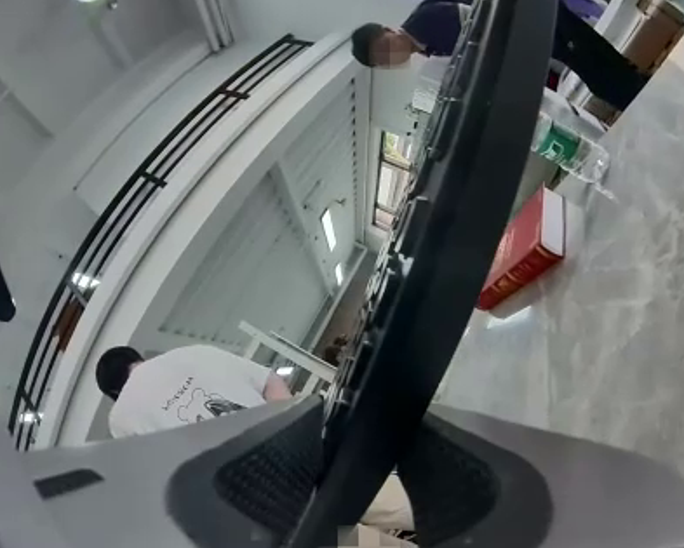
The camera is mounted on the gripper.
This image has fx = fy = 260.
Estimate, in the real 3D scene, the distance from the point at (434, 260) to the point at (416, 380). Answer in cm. 3.9 cm
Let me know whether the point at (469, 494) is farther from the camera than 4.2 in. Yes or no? no
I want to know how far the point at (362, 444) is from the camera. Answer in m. 0.084 m
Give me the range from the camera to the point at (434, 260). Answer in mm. 73 mm
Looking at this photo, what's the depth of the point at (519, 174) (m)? 0.066 m
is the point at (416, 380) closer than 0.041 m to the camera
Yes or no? no
